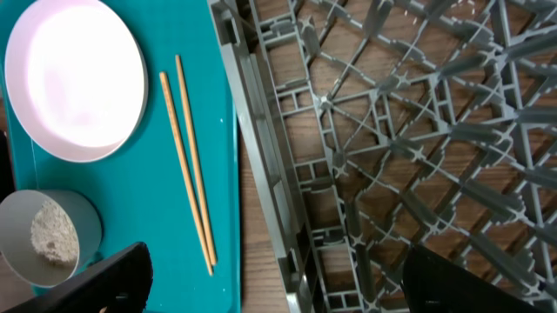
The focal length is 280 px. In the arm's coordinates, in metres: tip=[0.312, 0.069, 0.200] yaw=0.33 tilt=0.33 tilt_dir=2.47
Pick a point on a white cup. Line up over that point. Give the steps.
White cup: at (43, 274)
Spot straight below the gripper: (312, 161)
Error right in the image: about -0.324 m
Error up in the image: about -0.150 m
Image right, in the arm's axes = (cos(yaw), sin(yaw)) = (cos(0.33), sin(0.33)) = (0.946, 0.324)
Image up, in the arm's axes = (-sin(yaw), cos(yaw)) = (-0.324, 0.946)
Move = error right * image right + error up * image up = -0.324 * (0.946, 0.324) + (-0.150) * (-0.324, 0.946) = (-0.258, -0.247) m
Target = tip + move = (0.312, 0.069) + (-0.258, -0.247) = (0.054, -0.178) m
Distance to move = sqrt((-0.258)^2 + (-0.247)^2) = 0.357 m
Already lined up (within 0.02 m)? 0.357 >= 0.02, so no
